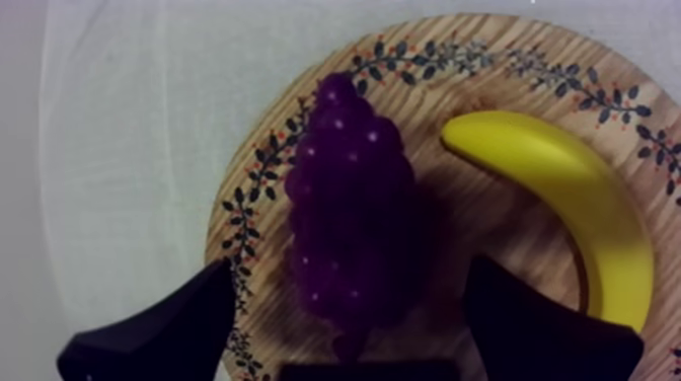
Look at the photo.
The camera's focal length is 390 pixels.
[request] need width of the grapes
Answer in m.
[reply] about 0.056 m
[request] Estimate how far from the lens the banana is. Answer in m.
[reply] about 0.142 m
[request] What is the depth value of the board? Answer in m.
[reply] about 0.170 m
